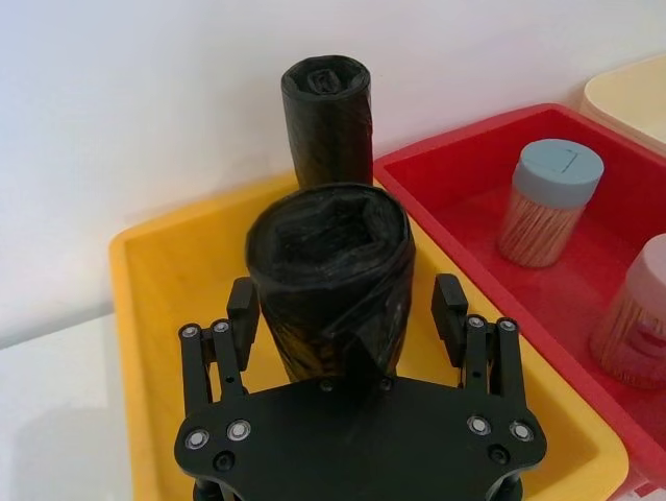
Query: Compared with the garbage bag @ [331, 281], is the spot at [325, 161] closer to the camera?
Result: no
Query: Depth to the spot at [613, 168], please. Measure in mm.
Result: 310 mm
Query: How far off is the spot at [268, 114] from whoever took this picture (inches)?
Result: 10 in
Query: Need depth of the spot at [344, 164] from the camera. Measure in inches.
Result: 8 in
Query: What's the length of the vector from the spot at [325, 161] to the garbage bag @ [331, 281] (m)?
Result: 0.10 m
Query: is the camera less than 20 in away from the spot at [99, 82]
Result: yes
